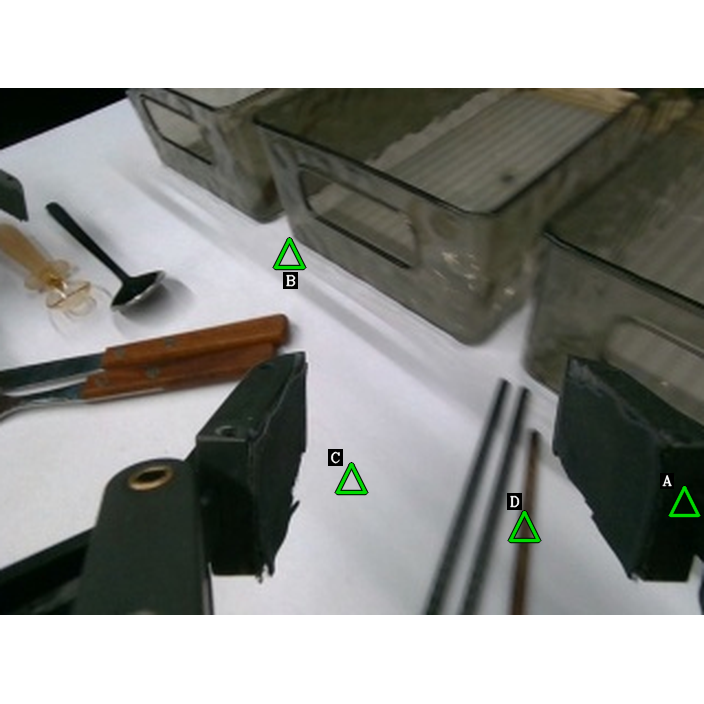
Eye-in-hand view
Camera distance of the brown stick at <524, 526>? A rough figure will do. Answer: 7 inches
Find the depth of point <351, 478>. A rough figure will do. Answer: 8 inches
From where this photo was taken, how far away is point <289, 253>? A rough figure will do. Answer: 12 inches
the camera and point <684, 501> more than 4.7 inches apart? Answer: no
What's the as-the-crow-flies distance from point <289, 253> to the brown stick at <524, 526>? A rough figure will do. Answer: 8 inches
